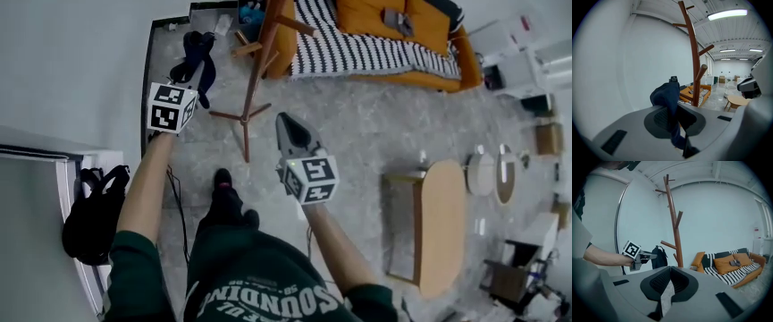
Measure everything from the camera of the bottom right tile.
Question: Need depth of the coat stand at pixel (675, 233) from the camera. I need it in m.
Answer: 0.242

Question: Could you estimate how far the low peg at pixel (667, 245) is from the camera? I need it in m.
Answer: 0.239

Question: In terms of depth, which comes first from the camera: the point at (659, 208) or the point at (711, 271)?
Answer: point at (711, 271)

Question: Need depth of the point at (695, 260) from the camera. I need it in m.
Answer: 0.835

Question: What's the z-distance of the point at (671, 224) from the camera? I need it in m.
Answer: 1.185

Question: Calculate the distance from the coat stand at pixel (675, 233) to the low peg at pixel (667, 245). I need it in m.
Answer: 0.070

